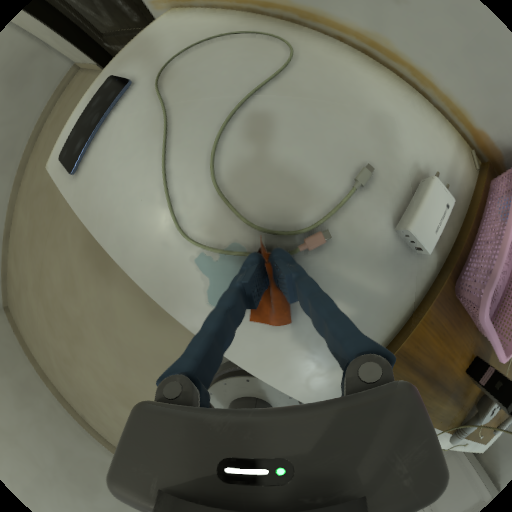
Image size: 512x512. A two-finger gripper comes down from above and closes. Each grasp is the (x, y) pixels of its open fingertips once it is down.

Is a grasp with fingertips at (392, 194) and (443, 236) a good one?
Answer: Yes

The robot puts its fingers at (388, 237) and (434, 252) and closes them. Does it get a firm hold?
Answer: No

